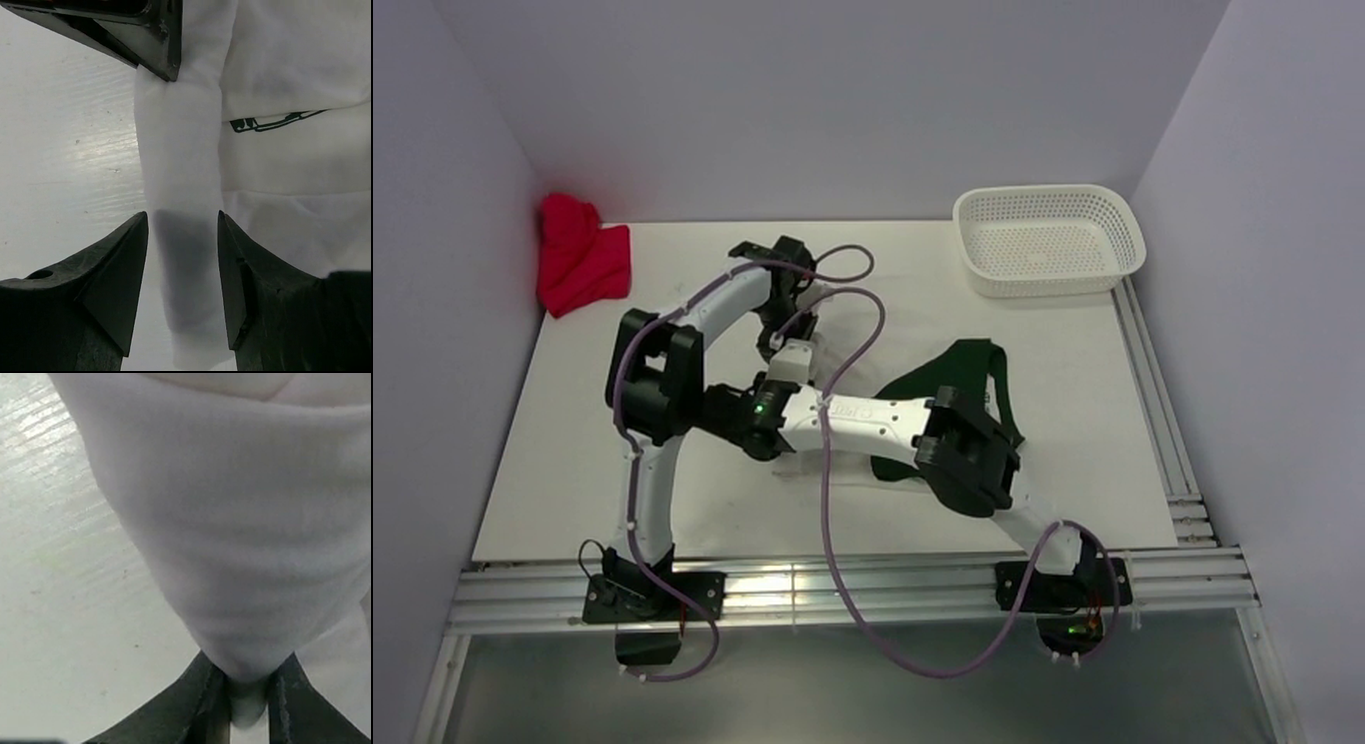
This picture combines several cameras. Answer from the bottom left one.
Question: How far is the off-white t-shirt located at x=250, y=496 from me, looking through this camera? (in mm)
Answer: Maybe 124 mm.

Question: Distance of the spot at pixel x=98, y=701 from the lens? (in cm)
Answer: It's roughly 21.3 cm from the lens.

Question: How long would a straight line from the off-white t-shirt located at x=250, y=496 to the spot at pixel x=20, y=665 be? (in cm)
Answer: Just about 11.1 cm.

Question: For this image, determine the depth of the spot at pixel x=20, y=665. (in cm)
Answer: Roughly 19.5 cm.

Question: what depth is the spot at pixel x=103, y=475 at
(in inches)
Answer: About 5.2 in from the camera.

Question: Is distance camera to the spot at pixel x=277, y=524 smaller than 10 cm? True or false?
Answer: False.

